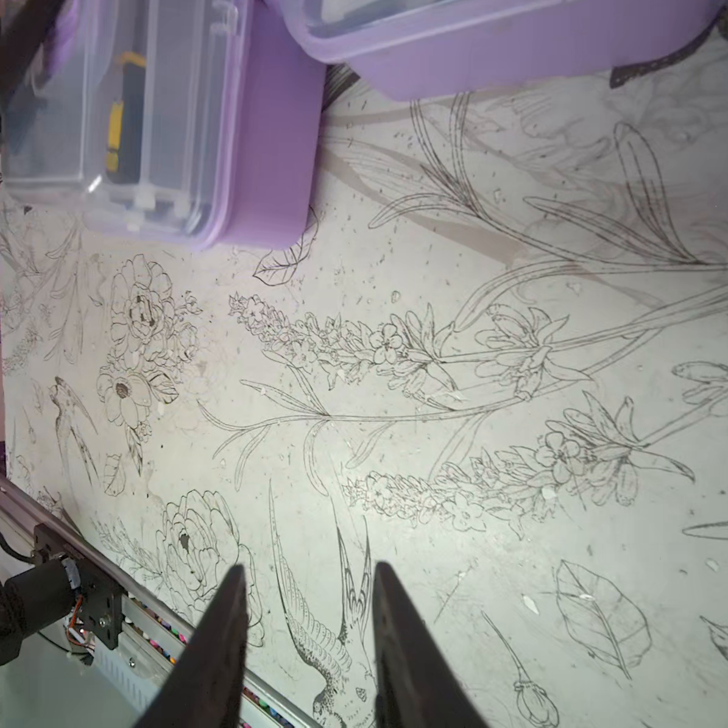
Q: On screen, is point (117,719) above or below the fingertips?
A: Below.
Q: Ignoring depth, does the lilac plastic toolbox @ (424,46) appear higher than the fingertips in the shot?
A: Yes.
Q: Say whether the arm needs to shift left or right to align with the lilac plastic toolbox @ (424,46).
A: Right.
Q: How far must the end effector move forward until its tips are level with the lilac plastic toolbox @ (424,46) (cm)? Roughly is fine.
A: Approx. 14 cm.
